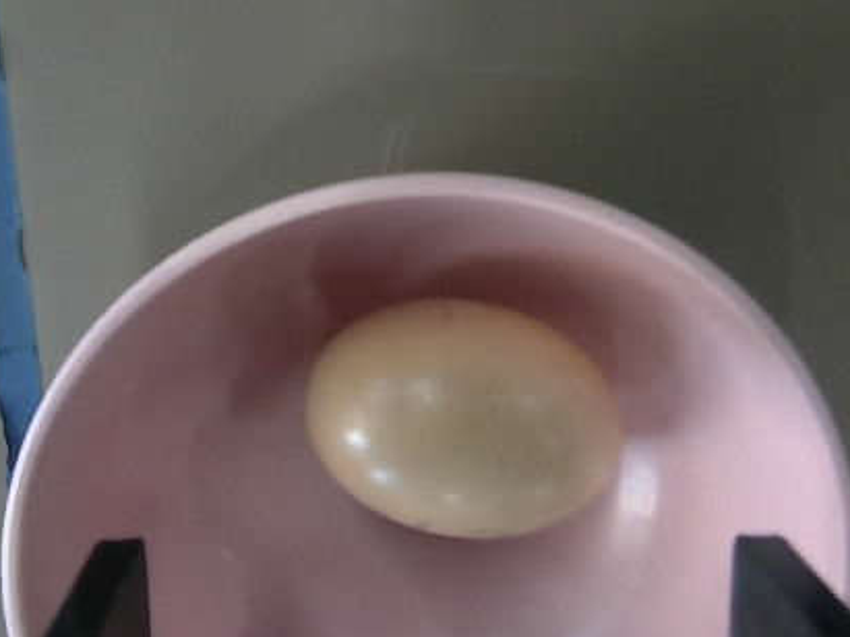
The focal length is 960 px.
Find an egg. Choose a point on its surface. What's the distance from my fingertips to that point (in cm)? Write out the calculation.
Where the fingertips would meet: pixel (433, 559), depth ≈ 16.0 cm
Egg: pixel (462, 414), depth ≈ 16.6 cm
Forward = object depth - fingertip depth = 16.6 - 16.0 = 0.6 cm
Right of the fingertips ≈ 0.5 cm
Down from the fingertips ≈ -2.3 cm
Total distance = √(forward² + right² + down²) = √(0.6² + 0.5² + (-2.3)²) = 2.4 cm
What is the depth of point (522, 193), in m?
0.138
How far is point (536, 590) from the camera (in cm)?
19.8
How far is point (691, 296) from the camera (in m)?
0.153
